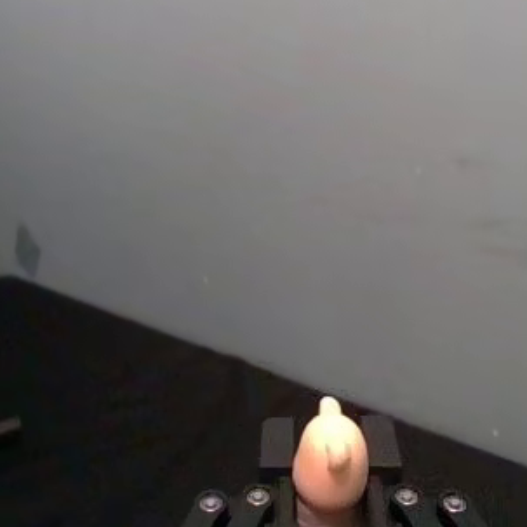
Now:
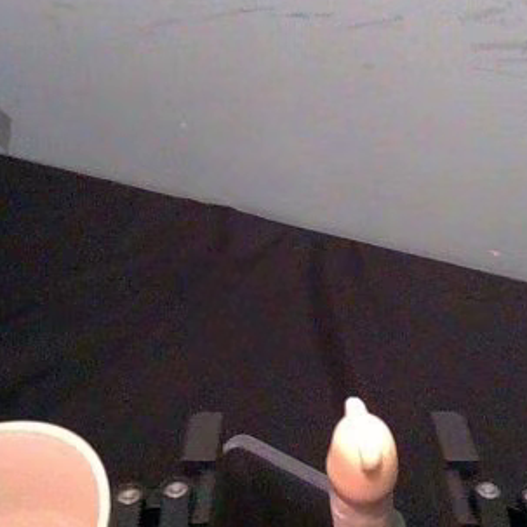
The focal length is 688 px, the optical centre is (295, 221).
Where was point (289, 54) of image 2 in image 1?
[310, 231]
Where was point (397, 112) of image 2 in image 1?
[407, 294]
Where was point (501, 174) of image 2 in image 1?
[502, 361]
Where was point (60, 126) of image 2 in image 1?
[87, 264]
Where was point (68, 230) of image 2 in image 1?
[87, 370]
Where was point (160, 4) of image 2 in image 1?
[195, 172]
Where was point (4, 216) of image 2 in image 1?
[26, 349]
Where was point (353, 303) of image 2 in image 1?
hidden
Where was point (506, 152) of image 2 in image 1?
[507, 341]
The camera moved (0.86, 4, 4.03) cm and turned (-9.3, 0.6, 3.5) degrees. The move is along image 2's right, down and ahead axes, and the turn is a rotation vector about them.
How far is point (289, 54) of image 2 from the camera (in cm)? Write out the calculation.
In image 1: (310, 231)
Lens distortion: small
Corrected for the turn = (310, 231) rotated by (9.3, -0.6, -3.5) degrees = (300, 118)
Disparity in y = 118 − 54 = 64 px
Pixels from centre = 118 − 221 = -103 px
Depth = (focal length × move down − pixels from centre × move ahead) ÷ disparity = (688 × 4 − (-103) × 4.03) ÷ 64 = (2752 − (-415.09)) ÷ 64 = 3167.09 ÷ 64 = 49.5 cm
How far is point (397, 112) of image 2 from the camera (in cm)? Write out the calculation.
In image 1: (407, 294)
Lens distortion: small
Corrected for the turn = (407, 294) rotated by (9.3, -0.6, -3.5) degrees = (400, 175)
Disparity in y = 175 − 112 = 63 px
Pixels from centre = 175 − 221 = -46 px
Depth = (focal length × move down − pixels from centre × move ahead) ÷ disparity = (688 × 4 − (-46) × 4.03) ÷ 63 = (2752 − (-185.38)) ÷ 63 = 2937.38 ÷ 63 = 46.6 cm
